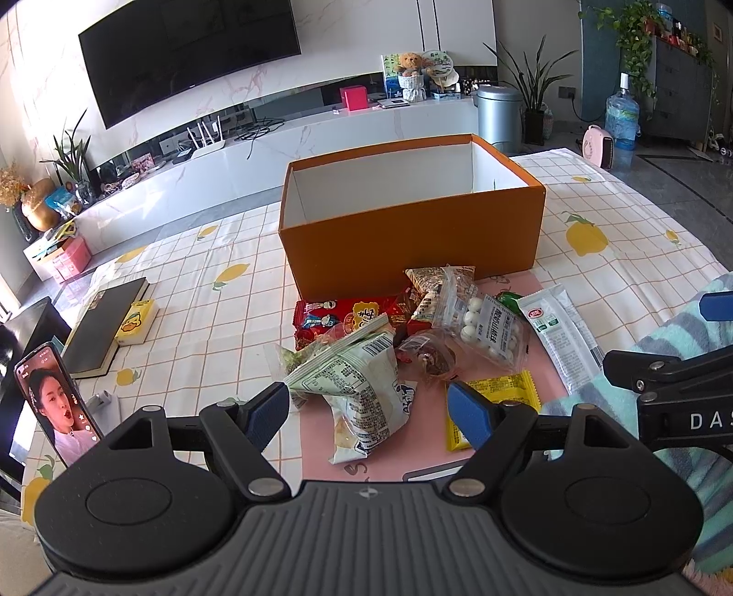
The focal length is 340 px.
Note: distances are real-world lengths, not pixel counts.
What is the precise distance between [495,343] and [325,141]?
5.261 ft

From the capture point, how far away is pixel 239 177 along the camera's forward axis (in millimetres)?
1625

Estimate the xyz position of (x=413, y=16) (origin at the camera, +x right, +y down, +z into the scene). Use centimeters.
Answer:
(25.3, -160.5, 137.6)

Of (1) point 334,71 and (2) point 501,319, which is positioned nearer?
(2) point 501,319

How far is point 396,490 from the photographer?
60 mm

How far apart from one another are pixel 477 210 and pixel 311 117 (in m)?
1.68

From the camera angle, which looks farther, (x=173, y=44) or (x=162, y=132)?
(x=162, y=132)

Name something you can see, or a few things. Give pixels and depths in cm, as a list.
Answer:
- green-white chip bag (361, 385): 23.9 cm
- long white sachet (563, 334): 29.5 cm
- red pack (344, 316): 35.2 cm
- dark book (106, 325): 42.0 cm
- yellow sachet (499, 390): 28.8 cm
- open orange box (412, 234): 34.1 cm

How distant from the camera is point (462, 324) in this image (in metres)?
0.31

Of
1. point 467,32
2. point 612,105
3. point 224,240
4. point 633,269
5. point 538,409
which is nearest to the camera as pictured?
point 538,409

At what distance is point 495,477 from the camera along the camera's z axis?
6.2 cm

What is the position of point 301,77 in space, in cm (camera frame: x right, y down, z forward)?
(-36.3, -124.7, 154.4)

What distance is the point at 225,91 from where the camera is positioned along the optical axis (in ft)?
4.89

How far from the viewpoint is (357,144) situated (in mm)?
1646

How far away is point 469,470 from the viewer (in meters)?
0.07

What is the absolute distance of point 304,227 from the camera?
320 millimetres

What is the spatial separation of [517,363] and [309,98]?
6.313ft

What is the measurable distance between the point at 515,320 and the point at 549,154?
58.7 centimetres
